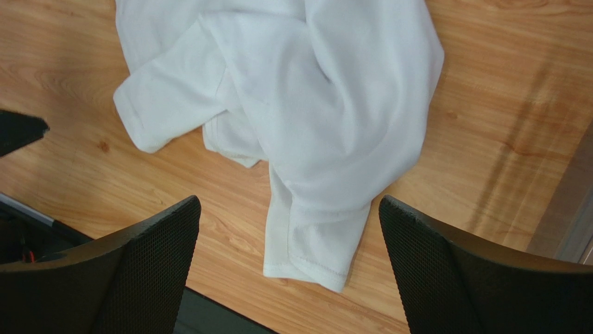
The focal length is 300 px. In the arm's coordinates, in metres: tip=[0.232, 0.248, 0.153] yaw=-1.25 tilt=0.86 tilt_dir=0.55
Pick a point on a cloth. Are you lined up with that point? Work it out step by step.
Cloth: at (301, 77)
Where the gripper would land if it went straight down: (322, 181)
Error right in the picture ≈ -0.016 m
Error up in the picture ≈ 0.083 m
Picture right, in the arm's axes = (cos(yaw), sin(yaw)) = (cos(-1.25), sin(-1.25)) = (0.315, -0.949)
Picture up, in the arm's axes = (-sin(yaw), cos(yaw)) = (0.949, 0.315)
Move = error right * picture right + error up * picture up = -0.016 * (0.315, -0.949) + 0.083 * (0.949, 0.315) = (0.074, 0.041) m
New position = tip + move = (0.232, 0.248) + (0.074, 0.041) = (0.306, 0.289) m
Distance to move = sqrt(0.074^2 + 0.041^2) = 0.085 m
Lined up (within 0.02 m)? 0.085 >= 0.02, so no
